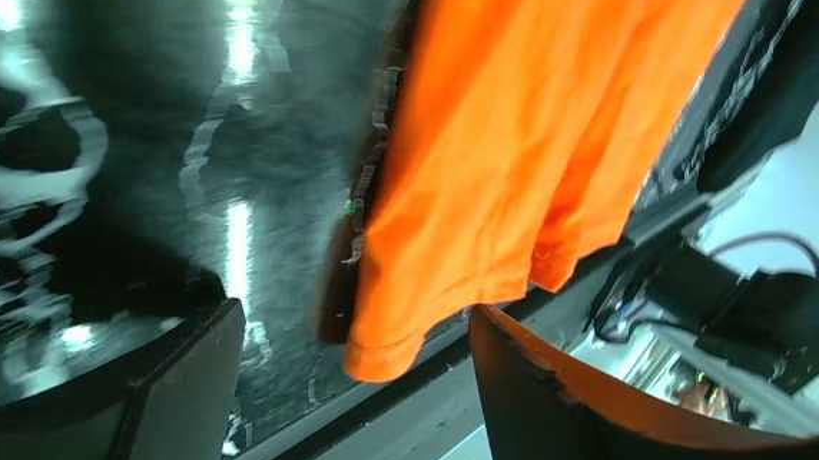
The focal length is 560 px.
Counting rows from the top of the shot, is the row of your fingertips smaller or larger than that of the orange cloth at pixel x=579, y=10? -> The row number is larger for the fingertips.
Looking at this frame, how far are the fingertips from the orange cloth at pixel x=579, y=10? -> 0.113 m away.
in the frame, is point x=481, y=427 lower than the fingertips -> Yes.
